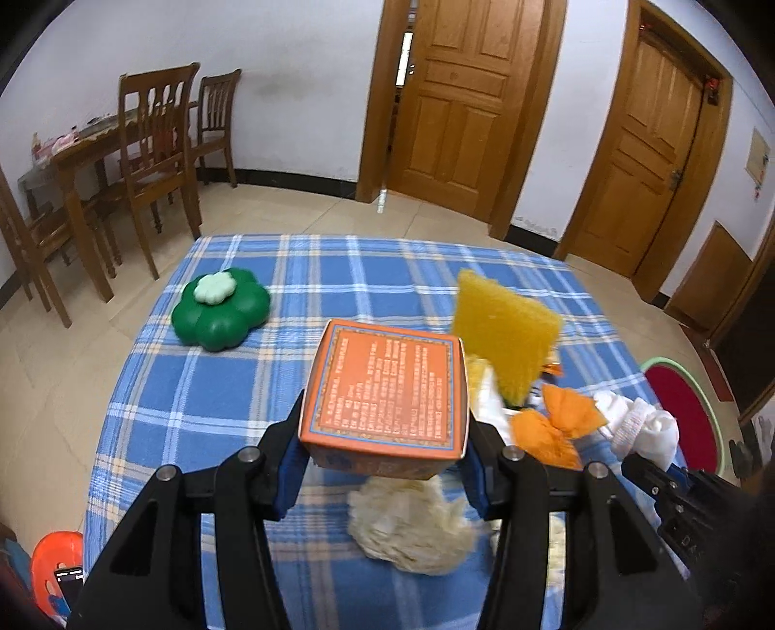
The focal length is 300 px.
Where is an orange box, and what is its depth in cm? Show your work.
Location: (386, 397)
Endpoints: (305, 390), (468, 413)
Apparent size = sqrt((468 - 305)^2 + (413 - 390)^2) = 165 px
Physical size: about 4.9 cm
Distance from the camera = focal length * physical size / apparent size = 300 * 4.9 / 165 = 8.9 cm
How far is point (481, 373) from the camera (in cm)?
17.4
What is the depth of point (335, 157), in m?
1.699
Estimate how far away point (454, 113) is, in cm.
153.9
